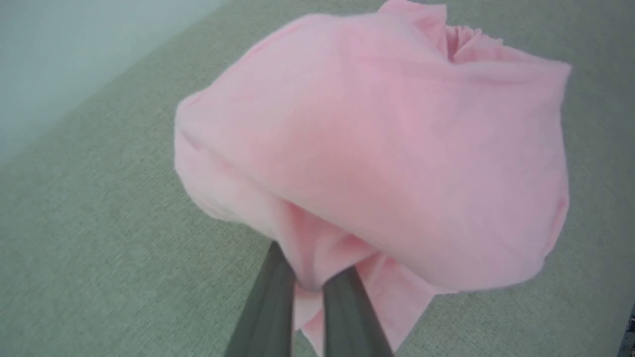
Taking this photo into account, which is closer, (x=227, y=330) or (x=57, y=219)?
(x=227, y=330)

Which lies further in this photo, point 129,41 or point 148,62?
point 129,41

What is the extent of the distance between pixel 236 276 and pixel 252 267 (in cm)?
1.1

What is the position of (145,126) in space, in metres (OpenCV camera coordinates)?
(-0.149, -0.040, 0.208)

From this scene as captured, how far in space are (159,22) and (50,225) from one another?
277 millimetres

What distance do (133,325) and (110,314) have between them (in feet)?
0.059

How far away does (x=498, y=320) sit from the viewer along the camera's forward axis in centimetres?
15.2

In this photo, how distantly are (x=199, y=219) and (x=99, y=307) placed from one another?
8.1cm

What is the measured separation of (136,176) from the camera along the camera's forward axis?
0.187 m

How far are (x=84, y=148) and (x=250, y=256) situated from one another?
18.1cm

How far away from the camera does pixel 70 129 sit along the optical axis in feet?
0.703

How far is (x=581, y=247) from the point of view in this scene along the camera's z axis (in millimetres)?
174

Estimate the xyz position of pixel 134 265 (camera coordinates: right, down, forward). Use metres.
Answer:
(-0.122, 0.062, 0.159)

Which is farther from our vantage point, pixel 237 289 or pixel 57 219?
pixel 57 219

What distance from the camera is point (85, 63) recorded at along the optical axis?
0.921 ft

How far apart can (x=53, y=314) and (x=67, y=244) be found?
47mm

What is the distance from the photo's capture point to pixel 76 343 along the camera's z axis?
14.1 centimetres

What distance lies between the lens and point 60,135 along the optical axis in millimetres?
213

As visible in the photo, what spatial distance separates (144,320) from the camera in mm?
146

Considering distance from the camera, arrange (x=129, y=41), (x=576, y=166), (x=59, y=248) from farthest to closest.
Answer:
(x=129, y=41)
(x=576, y=166)
(x=59, y=248)

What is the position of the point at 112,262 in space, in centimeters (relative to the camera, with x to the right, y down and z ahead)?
(-13.9, 6.1, 16.0)

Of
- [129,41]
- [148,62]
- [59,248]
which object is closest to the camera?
[59,248]

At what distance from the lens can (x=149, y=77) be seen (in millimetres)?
235
